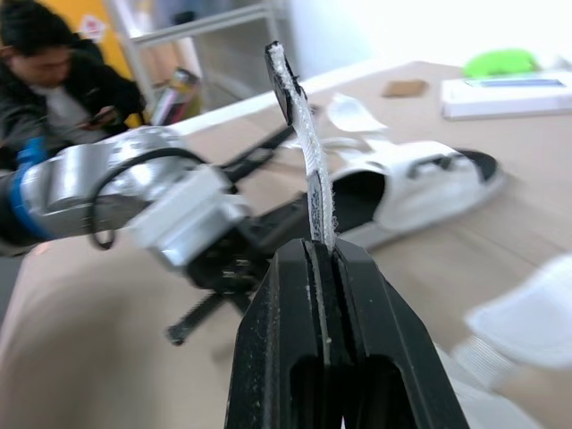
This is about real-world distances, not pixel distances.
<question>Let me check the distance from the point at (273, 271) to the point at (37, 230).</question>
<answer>about 0.253 meters</answer>
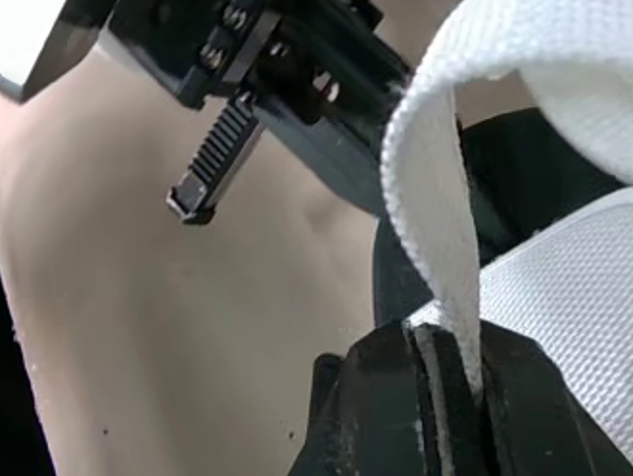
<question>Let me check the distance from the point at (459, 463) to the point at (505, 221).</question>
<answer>about 0.115 meters</answer>
